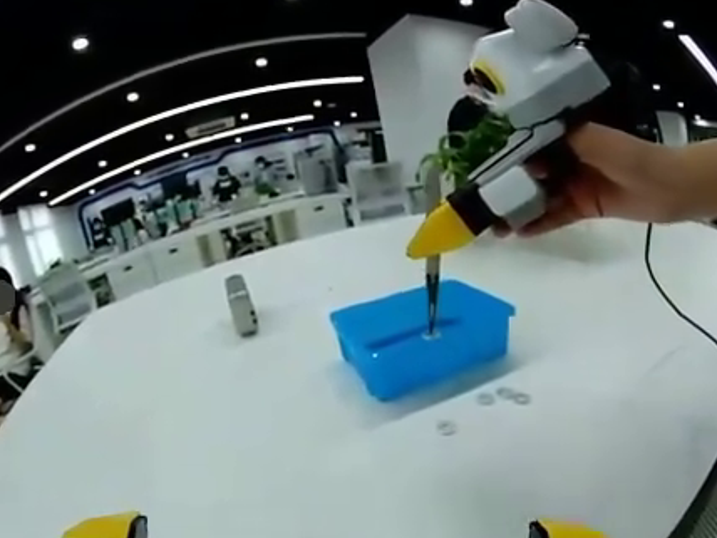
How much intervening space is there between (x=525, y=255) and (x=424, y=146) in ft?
9.851

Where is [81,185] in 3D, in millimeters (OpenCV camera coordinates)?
(-4524, -1734, 4511)

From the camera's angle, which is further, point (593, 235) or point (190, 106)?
point (190, 106)

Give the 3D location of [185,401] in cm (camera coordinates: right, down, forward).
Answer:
(-20.1, 14.4, 35.1)

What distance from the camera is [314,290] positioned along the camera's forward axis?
63.9 centimetres

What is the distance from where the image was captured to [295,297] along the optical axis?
0.619 meters

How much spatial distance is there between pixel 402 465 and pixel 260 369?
0.228 metres

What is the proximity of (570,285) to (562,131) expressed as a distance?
0.413 meters

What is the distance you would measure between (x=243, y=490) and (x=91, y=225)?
6.352 metres

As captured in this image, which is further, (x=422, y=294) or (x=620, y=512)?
(x=422, y=294)

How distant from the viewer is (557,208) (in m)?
0.221

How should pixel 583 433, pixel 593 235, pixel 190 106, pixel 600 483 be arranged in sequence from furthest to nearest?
pixel 190 106
pixel 593 235
pixel 583 433
pixel 600 483

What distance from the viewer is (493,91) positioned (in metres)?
0.207

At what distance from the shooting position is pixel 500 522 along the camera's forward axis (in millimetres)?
165

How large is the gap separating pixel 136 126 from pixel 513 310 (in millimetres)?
5232

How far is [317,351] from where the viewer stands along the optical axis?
0.418m

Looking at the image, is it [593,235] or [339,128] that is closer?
[593,235]

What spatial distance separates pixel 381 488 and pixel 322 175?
3.419 metres

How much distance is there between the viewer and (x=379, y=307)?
1.330ft

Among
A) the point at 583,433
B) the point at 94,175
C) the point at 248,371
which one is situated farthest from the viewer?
the point at 94,175

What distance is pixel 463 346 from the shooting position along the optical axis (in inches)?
12.60

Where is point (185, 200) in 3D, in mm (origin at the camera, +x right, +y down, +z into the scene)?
(-2677, -1206, 5068)

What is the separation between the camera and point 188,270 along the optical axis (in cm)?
251.0
